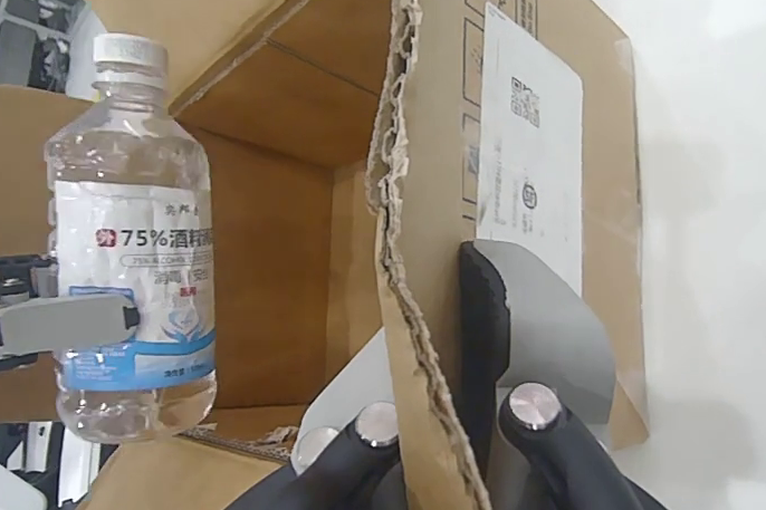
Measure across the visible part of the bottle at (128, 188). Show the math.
True span ~ 17.9 cm
Opposite edges: (121, 35), (140, 439)
Apparent span = sqrt((140 - 121)**2 + (439 - 35)**2) = 404 px
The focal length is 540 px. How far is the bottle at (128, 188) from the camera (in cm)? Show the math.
Distance from the camera = focal length * true span / apparent span = 540 * 17.9 / 404 = 23.9 cm
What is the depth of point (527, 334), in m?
0.108
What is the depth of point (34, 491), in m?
1.944
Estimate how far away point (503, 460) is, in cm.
9.2
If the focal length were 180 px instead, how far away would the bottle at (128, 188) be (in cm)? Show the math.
Distance from the camera = focal length * true span / apparent span = 180 * 17.9 / 404 = 8.0 cm
